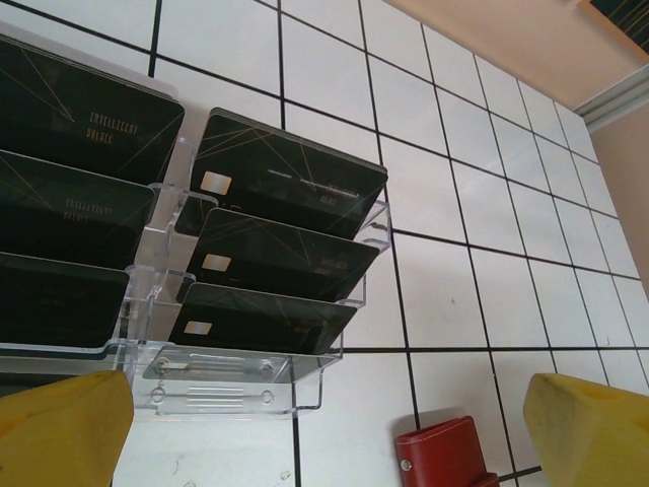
Tell me how far into the scene point (267, 93) sits, measured from the camera.
12.6 inches.
How far away from the viewer does point (421, 458) sit?
10.2 inches.
between point (59, 48) and point (227, 155) which is further from camera
Point (59, 48).
Which of point (545, 309) and point (232, 32) is at the greater distance from the camera?
Point (545, 309).
I need the actual distance from point (59, 48) to point (545, 309), not the on-screen one.
18.9 inches.
Range to point (53, 321)?
6.2 inches.
